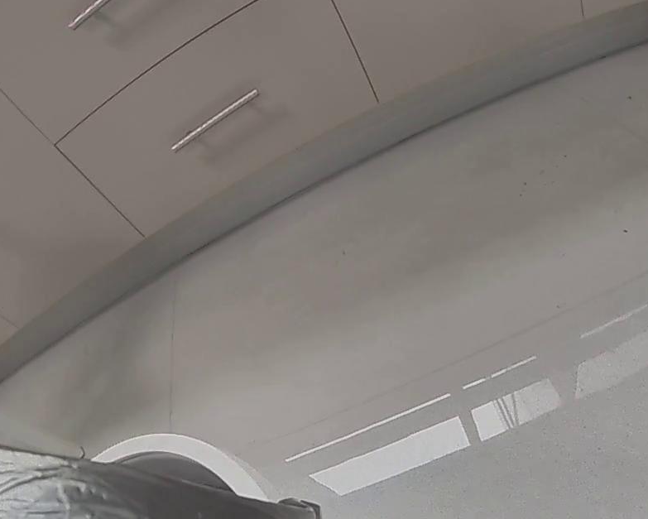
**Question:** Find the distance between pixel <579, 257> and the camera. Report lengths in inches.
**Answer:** About 18 inches.

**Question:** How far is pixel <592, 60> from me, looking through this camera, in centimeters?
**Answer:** The camera is 72 centimeters from pixel <592, 60>.

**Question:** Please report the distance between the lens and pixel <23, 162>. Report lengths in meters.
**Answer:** Close to 0.60 meters.

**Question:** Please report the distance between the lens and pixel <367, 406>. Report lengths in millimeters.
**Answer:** The depth is 461 millimeters.

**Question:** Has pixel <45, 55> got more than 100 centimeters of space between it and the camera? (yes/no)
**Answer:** No

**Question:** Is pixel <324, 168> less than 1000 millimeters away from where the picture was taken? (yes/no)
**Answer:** Yes

